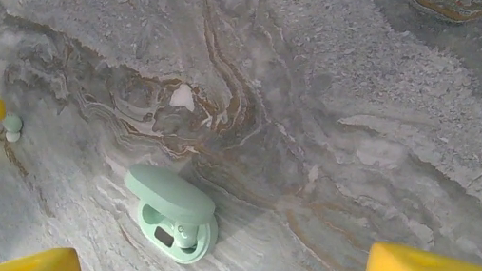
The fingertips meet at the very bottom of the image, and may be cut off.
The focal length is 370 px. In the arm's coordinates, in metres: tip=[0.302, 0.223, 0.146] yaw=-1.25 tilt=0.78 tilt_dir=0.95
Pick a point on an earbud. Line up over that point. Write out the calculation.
Earbud: at (185, 232)
Going straight down, the gripper lands at: (341, 218)
Gap right in the image: about -0.087 m
Gap up in the image: about -0.009 m
Image right, in the arm's axes = (cos(yaw), sin(yaw)) = (cos(-1.25), sin(-1.25)) = (0.315, -0.949)
Image up, in the arm's axes = (-sin(yaw), cos(yaw)) = (0.949, 0.315)
Move = gap right * image right + gap up * image up = -0.087 * (0.315, -0.949) + (-0.009) * (0.949, 0.315) = (-0.036, 0.080) m
New position = tip + move = (0.302, 0.223) + (-0.036, 0.080) = (0.266, 0.303) m
Distance to move = sqrt((-0.036)^2 + 0.080^2) = 0.088 m
Already lined up (within 0.02 m)? 0.088 >= 0.02, so no
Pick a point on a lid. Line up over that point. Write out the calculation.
Lid: at (158, 186)
Going straight down, the gripper lands at: (341, 218)
Gap right in the image: about -0.085 m
Gap up in the image: about 0.019 m
Image right, in the arm's axes = (cos(yaw), sin(yaw)) = (cos(-1.25), sin(-1.25)) = (0.315, -0.949)
Image up, in the arm's axes = (-sin(yaw), cos(yaw)) = (0.949, 0.315)
Move = gap right * image right + gap up * image up = -0.085 * (0.315, -0.949) + 0.019 * (0.949, 0.315) = (-0.009, 0.087) m
New position = tip + move = (0.302, 0.223) + (-0.009, 0.087) = (0.293, 0.310) m
Distance to move = sqrt((-0.009)^2 + 0.087^2) = 0.087 m
Already lined up (within 0.02 m)? 0.087 >= 0.02, so no
